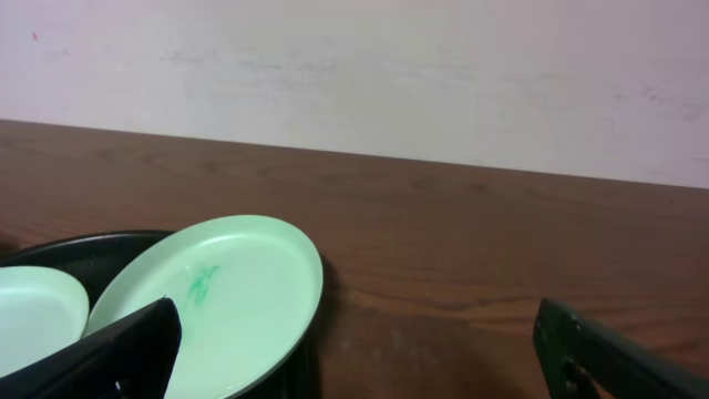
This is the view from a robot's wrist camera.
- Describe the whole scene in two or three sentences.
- Pale mint plates stand tilted in or against a black holder on the left side of a brown wood-grain surface. A plain whitish wall is behind, and the right side of the surface is mostly empty. Two dark gripper fingers reach in from the lower edges.
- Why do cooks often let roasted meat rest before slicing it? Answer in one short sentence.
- Resting helps the meat keep more of its juices when it is cut.
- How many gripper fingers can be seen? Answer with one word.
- Two
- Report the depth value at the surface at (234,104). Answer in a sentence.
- I'd estimate 610 millimeters.
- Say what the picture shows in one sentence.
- It shows pale mint plates with a black object around them on a brown wooden surface, seen between two dark gripper fingers.
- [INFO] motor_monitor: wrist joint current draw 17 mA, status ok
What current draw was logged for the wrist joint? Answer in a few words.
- 17 mA
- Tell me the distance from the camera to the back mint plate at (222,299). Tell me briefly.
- About 296 millimeters.
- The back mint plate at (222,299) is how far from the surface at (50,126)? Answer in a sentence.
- It's about 652 millimeters.
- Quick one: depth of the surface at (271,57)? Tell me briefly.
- Maybe 558 millimeters.
